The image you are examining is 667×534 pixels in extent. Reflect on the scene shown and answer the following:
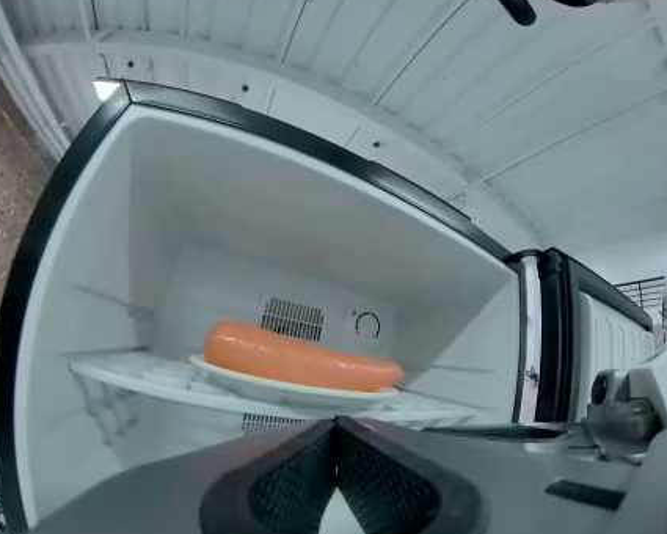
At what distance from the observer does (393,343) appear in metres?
0.368

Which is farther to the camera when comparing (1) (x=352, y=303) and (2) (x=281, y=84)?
(2) (x=281, y=84)

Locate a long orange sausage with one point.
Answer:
[303,357]

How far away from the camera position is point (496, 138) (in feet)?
5.303

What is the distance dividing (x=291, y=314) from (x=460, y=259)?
8.77 inches

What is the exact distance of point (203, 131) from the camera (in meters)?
0.126

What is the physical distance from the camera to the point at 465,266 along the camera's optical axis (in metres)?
0.223

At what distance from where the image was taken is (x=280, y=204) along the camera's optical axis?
0.183m

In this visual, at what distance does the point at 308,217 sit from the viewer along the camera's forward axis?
0.641 feet

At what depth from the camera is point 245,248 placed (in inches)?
10.75

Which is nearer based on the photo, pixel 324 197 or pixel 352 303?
pixel 324 197

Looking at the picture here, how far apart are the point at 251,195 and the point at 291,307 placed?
186 millimetres

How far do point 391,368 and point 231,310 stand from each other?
0.699ft

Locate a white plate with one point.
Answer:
(300,390)

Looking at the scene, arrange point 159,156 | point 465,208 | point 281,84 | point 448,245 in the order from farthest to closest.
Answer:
1. point 465,208
2. point 281,84
3. point 448,245
4. point 159,156

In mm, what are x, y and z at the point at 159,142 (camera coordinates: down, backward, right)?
(-82, -124, -108)

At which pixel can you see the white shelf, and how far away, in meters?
(124,369), 0.116 meters

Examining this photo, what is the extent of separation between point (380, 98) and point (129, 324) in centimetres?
197.0

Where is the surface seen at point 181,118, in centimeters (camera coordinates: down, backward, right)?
(-9.3, -12.1, -9.1)

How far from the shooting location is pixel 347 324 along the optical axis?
35.1cm
